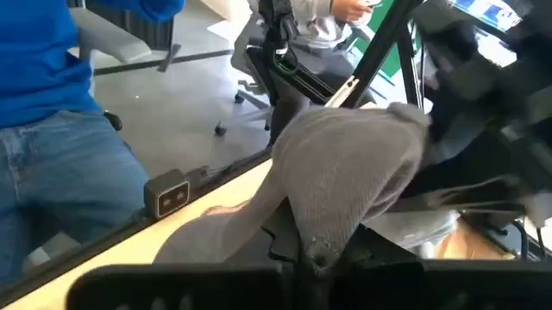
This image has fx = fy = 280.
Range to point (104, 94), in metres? approximately 1.617 metres
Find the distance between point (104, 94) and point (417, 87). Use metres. approximately 1.702 metres
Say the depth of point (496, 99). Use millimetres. approximately 129 millimetres
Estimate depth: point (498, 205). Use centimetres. approximately 13.7 centimetres
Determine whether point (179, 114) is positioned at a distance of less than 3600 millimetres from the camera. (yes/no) yes
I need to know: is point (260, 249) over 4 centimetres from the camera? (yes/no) yes
